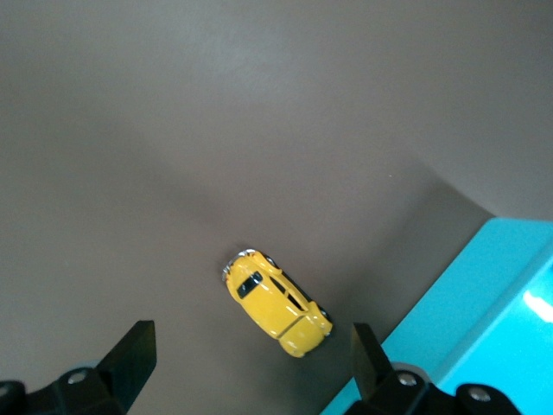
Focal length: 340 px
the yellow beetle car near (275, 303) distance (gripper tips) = 12.0 cm
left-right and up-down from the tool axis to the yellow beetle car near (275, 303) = right 0.9 cm / down 3.3 cm
